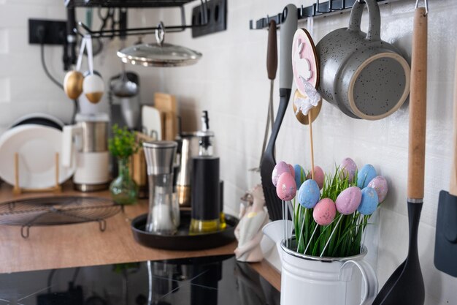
1. Point column 448, row 257 vs the white ceramic figurine: is the first one nearer the camera?
Yes.
2. Which is closer to the camera if you compare point column 99, row 170 and point column 326, row 249?
point column 326, row 249
3. Quick one: depth of the black kitchen utensil at column 283, row 104 (meters)? Leave out the unit.
1.59
